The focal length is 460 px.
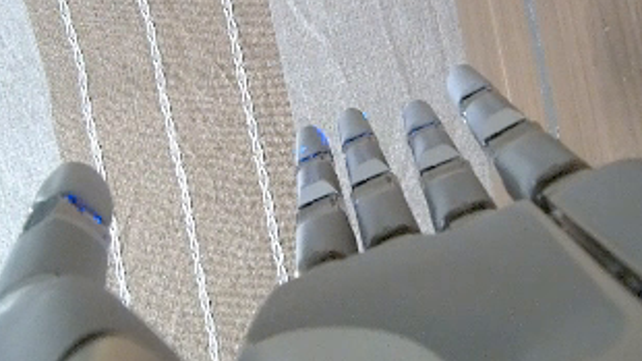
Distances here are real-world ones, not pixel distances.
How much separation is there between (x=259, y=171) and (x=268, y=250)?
0.093 metres

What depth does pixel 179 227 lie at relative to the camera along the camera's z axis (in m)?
0.615

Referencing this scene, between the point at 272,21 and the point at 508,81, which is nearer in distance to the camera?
the point at 508,81

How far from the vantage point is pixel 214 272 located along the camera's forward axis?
0.616 meters

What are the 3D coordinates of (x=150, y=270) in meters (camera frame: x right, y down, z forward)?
(-0.223, 0.105, 0.628)

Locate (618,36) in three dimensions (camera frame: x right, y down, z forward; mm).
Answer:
(127, -57, 188)

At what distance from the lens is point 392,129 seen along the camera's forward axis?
1.849ft

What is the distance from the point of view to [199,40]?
1.896 ft

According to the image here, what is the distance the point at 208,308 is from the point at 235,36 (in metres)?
0.323

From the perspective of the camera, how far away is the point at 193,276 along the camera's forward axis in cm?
62.1

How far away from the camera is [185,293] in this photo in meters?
0.625

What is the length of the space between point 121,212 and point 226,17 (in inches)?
10.78

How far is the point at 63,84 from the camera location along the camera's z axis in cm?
61.2

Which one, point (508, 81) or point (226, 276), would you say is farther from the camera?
point (226, 276)

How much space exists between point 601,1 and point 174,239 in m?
0.545

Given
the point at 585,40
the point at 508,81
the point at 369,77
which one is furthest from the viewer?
the point at 369,77

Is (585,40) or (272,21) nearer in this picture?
(585,40)

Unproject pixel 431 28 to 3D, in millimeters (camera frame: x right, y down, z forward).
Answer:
(135, -171, 541)

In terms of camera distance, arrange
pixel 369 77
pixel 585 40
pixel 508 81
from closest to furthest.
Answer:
pixel 585 40, pixel 508 81, pixel 369 77

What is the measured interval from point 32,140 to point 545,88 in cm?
63.3

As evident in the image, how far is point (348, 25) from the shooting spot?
553mm

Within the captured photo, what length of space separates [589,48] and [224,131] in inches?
17.77

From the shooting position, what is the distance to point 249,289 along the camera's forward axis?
61.3 centimetres
